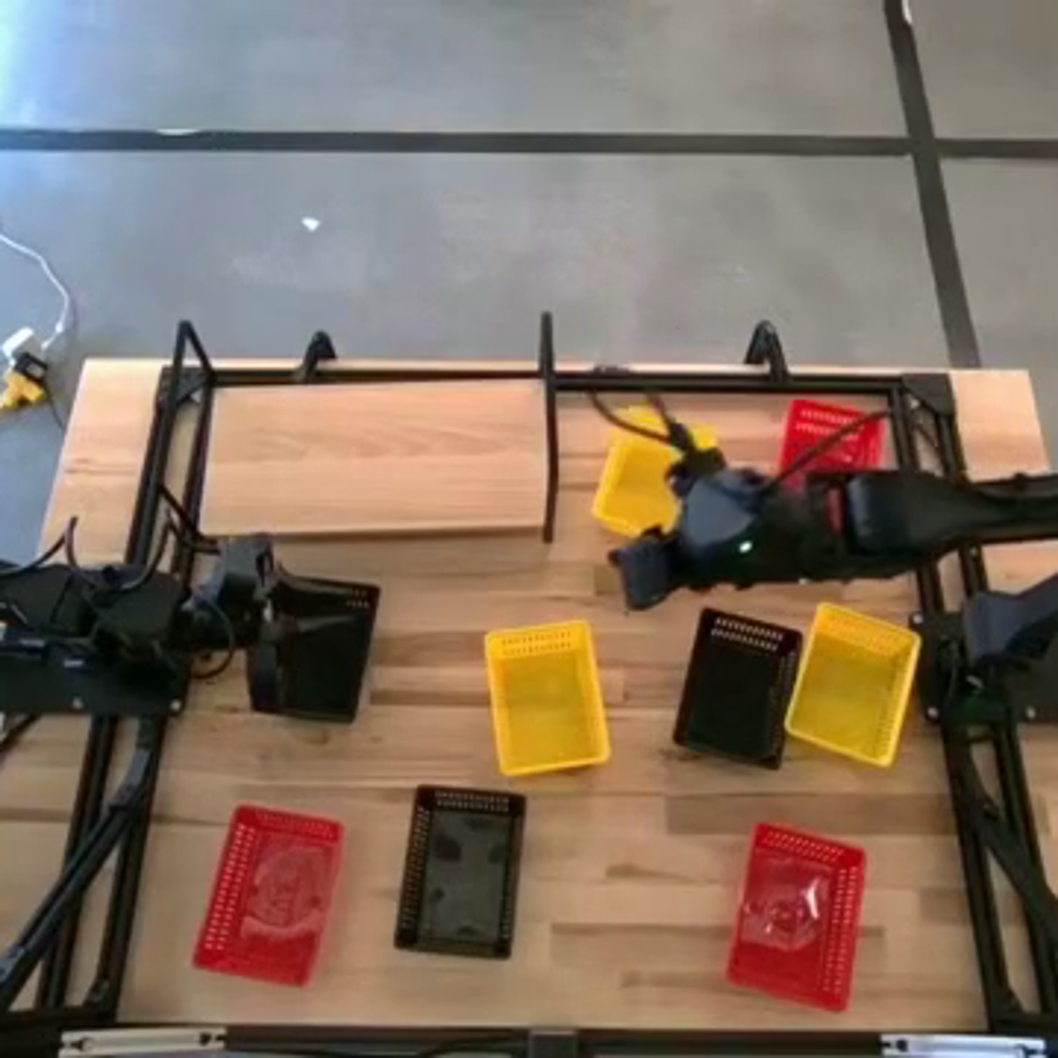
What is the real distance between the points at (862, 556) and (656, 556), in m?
0.157
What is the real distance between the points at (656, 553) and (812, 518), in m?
0.126
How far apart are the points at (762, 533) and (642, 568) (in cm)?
11.0
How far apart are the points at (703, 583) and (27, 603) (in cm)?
60.2
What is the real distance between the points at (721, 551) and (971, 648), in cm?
33.2
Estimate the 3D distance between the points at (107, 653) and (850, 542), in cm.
68.8
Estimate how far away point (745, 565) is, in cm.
74.6
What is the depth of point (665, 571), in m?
0.753
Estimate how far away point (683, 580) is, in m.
0.792
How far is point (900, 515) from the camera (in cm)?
67.1
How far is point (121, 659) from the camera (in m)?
0.911
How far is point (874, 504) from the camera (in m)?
0.677
